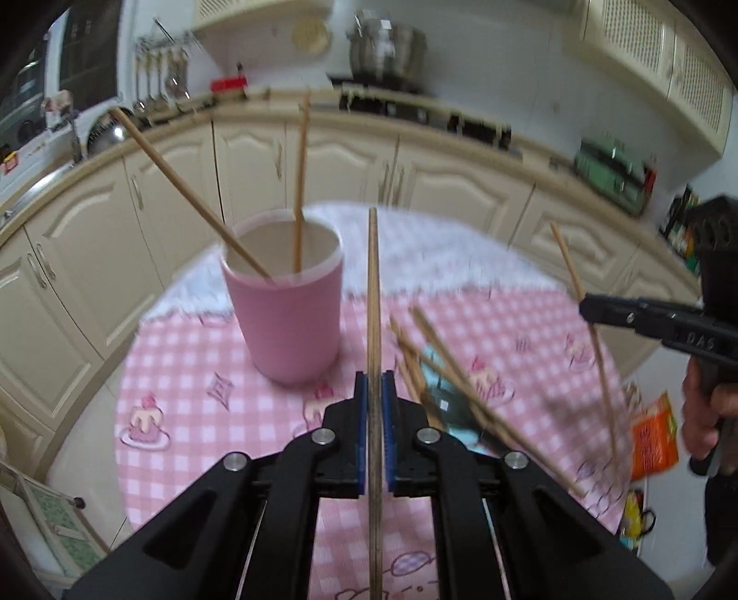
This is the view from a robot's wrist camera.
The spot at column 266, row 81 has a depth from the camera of 116 centimetres.
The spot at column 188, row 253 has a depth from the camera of 108 centimetres.
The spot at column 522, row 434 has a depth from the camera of 21 centimetres.
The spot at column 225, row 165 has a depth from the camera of 98 centimetres.
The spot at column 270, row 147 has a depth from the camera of 87 centimetres.
